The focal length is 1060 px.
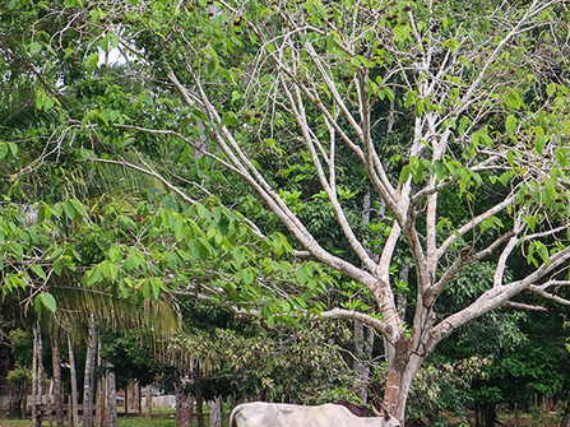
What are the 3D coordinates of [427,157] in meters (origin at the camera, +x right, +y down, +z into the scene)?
(2.67, -1.05, 19.96)

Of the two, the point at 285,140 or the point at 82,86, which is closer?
the point at 82,86

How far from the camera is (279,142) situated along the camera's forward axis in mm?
20843

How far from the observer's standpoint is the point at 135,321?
63.0 feet

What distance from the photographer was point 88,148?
47.5 ft

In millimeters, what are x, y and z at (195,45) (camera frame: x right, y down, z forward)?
(-1308, -2460, 15588)

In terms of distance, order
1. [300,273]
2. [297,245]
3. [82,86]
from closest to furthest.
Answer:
[300,273]
[82,86]
[297,245]

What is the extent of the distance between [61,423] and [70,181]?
1708cm

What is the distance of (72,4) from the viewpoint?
13958 mm

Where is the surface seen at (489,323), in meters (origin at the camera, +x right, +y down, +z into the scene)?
(4.12, 2.22, 21.46)

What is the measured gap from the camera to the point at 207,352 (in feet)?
64.2

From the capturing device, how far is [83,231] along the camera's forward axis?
13.3 meters

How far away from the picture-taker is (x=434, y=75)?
1746 centimetres

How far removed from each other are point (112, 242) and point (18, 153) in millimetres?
1995

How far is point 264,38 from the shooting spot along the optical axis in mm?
15031

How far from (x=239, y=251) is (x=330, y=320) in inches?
291

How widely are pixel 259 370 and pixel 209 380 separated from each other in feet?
9.23

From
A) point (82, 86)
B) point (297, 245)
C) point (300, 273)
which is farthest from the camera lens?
point (297, 245)

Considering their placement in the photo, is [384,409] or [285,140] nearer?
[384,409]

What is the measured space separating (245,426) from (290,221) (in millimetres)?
3081

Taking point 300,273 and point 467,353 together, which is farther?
point 467,353

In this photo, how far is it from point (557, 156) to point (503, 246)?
9.40 metres

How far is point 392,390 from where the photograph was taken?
1666cm
